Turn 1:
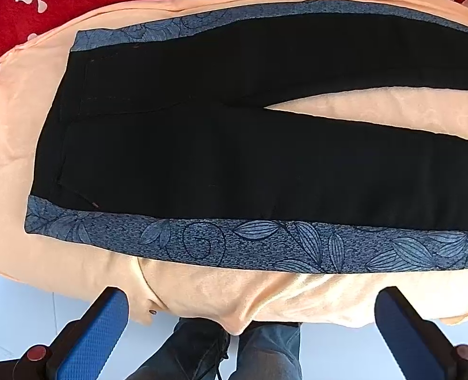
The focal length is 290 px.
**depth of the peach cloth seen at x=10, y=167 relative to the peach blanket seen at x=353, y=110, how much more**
8.5 cm.

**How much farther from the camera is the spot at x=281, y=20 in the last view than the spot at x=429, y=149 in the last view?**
8.3 cm.

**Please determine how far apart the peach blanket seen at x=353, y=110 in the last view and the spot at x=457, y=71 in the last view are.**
19.4 cm.

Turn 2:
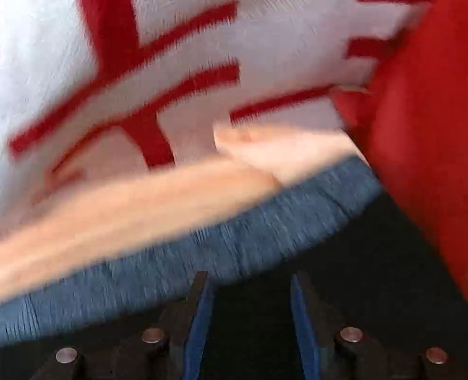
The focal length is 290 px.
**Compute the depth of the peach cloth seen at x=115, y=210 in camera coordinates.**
16.2 cm.

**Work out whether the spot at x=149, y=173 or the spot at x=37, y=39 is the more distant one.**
The spot at x=149, y=173.

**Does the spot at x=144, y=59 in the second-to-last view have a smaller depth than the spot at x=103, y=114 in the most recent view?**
Nope.

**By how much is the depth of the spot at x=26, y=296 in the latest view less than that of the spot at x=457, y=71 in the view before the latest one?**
17.0 cm.

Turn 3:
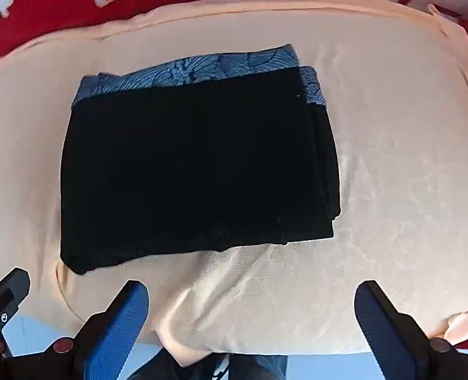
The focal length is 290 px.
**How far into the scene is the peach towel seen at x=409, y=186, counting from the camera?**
29.1 cm.

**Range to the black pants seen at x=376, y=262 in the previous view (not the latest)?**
12.6 cm.

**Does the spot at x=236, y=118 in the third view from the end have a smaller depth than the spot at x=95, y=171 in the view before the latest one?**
Nope.

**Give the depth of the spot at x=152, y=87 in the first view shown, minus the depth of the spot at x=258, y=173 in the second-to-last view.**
23.5 cm.

